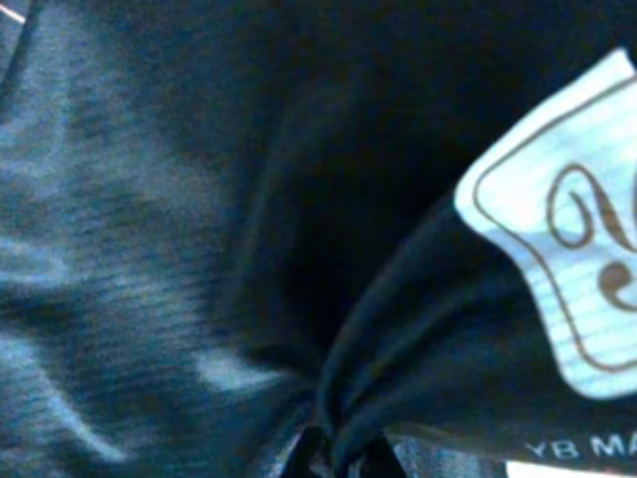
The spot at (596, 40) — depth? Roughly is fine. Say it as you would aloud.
Nine centimetres.

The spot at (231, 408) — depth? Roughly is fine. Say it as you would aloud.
Twelve centimetres.

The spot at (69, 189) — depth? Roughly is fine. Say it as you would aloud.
Twelve centimetres.

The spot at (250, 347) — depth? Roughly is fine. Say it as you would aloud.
Eleven centimetres.

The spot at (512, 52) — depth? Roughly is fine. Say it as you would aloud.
Nine centimetres.

